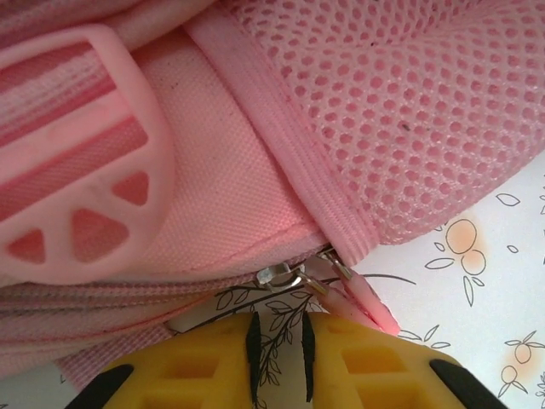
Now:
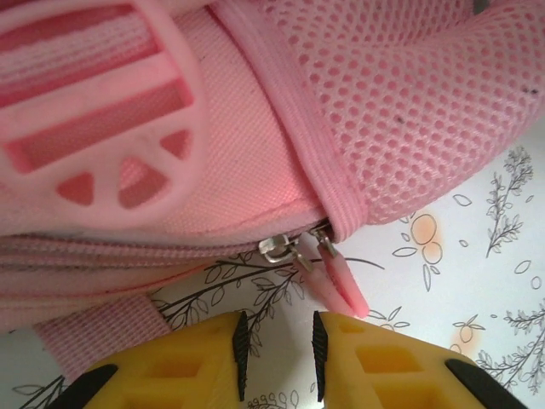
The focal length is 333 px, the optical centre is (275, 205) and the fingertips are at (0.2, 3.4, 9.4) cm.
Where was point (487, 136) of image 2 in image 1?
[520, 134]
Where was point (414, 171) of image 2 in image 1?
[427, 185]
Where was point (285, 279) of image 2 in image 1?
[302, 301]
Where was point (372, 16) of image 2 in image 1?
[368, 10]
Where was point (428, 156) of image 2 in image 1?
[444, 165]
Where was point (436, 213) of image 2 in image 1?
[475, 217]
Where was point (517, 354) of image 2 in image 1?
out of view
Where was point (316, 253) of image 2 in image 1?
[333, 272]
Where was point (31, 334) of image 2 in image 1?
[53, 367]
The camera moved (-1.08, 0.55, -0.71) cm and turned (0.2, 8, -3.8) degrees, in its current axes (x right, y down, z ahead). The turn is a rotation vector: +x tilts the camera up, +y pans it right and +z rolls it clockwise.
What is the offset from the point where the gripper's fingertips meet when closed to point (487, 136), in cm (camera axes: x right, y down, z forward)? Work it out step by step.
Match in image 1: (520, 134)
Lens distortion: small
Without the rotation = (520, 134) rotated by (-0.2, -8, 3.8) degrees = (458, 155)
Shift in x = 458 − 487 = -29 px
Pixels from centre = 458 − 275 = 183 px
Depth = (focal length × move right − pixels from centre × move ahead) / shift = (333 × (-1.08) − 183 × (-0.71)) / (-29) = (-359.64 − (-129.93)) / (-29) = -229.71 / (-29) = 7.9 cm
Right of the camera = (x − centre x) × depth / focal length = (487 − 275) × 7.9 / 333 = 5.0 cm
Down from the camera = (y − centre y) × depth / focal length = (136 − 205) × 7.9 / 333 = -1.6 cm
Offset = (right, down, depth) − fingertips = (5.0, -1.6, 7.9) − (0.2, 3.4, 9.4) = (4.8, -5.0, -1.5) cm
Would closing now pinch that exact spot? no
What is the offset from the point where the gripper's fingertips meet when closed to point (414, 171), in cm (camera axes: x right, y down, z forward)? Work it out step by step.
Match in image 1: (427, 185)
Lens distortion: small
Without the rotation = (427, 185) rotated by (-0.2, -8, 3.8) degrees = (375, 195)
Shift in x = 375 − 414 = -39 px
Pixels from centre = 375 − 275 = 100 px
Depth = (focal length × move right − pixels from centre × move ahead) / shift = (333 × (-1.08) − 100 × (-0.71)) / (-39) = (-359.64 − (-71)) / (-39) = -288.64 / (-39) = 7.4 cm
Right of the camera = (x − centre x) × depth / focal length = (414 − 275) × 7.4 / 333 = 3.1 cm
Down from the camera = (y − centre y) × depth / focal length = (171 − 205) × 7.4 / 333 = -0.8 cm
Offset = (right, down, depth) − fingertips = (3.1, -0.8, 7.4) − (0.2, 3.4, 9.4) = (2.9, -4.2, -2.0) cm
Would closing now pinch that exact spot? no
